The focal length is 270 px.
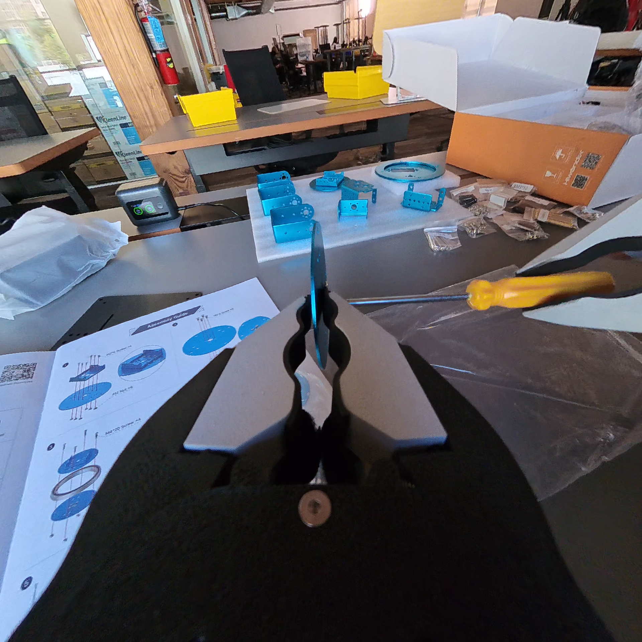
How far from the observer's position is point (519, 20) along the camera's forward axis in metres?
0.63

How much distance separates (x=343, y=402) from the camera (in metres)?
0.07

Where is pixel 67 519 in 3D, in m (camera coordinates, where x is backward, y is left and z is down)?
(-0.162, 0.152, 0.119)

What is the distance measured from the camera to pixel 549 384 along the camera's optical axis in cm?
19.6

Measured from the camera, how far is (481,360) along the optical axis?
216mm

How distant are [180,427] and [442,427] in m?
0.07

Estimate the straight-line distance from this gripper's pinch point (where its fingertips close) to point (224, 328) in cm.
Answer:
15.3

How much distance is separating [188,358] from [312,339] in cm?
11.4

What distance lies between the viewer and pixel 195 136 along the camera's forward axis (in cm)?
99.1

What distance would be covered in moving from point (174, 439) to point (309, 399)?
0.15m

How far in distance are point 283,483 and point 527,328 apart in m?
0.23

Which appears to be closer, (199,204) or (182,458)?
(182,458)

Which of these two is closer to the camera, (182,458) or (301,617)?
(301,617)

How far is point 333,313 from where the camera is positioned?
123mm

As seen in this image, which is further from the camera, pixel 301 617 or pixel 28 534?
pixel 28 534

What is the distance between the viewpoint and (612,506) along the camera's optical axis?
144 millimetres

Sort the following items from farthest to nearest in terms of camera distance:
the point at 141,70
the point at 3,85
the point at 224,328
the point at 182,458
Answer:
the point at 141,70 → the point at 3,85 → the point at 224,328 → the point at 182,458

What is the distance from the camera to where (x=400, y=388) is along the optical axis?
0.08 metres

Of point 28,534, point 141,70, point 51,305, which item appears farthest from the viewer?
point 141,70

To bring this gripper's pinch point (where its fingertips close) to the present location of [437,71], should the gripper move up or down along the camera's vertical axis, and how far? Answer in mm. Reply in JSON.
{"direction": "up", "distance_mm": 459}

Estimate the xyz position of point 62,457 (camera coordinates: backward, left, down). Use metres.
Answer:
(-0.188, 0.180, 0.095)

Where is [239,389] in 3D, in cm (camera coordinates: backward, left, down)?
(-7.9, 2.4, 2.0)

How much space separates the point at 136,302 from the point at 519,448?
381mm

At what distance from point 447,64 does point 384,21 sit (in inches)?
28.43

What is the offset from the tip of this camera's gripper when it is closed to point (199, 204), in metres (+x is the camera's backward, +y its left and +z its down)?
(-0.341, 0.223, -0.199)

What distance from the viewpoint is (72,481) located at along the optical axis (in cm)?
17.6

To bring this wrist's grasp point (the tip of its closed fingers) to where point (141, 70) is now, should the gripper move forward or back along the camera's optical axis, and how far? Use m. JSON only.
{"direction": "forward", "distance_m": 1.597}
